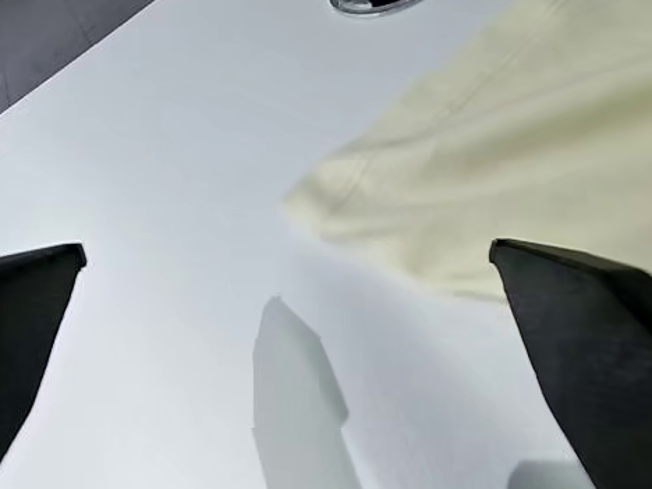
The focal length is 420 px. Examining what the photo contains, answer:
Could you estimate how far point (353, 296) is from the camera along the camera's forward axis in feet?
0.519

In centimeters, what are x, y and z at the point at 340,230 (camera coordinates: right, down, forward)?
(0.6, -0.6, 17.3)

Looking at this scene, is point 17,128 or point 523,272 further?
point 17,128

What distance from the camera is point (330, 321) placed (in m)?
0.155

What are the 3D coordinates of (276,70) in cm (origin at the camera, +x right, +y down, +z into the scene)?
(-2.8, -9.8, 23.7)

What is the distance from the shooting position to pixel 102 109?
27.0 cm

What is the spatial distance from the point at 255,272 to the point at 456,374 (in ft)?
0.281

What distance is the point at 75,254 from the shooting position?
98mm

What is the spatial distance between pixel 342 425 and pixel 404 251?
66mm

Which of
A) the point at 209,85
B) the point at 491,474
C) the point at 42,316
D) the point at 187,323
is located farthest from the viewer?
the point at 209,85

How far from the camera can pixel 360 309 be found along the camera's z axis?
6.09 inches

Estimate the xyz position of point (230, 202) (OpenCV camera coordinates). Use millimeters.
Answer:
(-45, -20, 197)

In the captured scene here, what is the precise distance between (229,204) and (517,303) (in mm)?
140

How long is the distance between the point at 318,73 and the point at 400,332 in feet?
0.485

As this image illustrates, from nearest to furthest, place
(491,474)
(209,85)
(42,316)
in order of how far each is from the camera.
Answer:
(42,316)
(491,474)
(209,85)

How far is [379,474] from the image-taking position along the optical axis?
0.412 feet

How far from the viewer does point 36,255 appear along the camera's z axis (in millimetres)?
86

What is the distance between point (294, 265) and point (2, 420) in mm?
110

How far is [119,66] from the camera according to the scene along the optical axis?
290mm

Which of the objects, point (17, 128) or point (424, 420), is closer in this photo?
point (424, 420)

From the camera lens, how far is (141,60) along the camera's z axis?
284mm

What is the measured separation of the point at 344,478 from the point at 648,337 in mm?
98
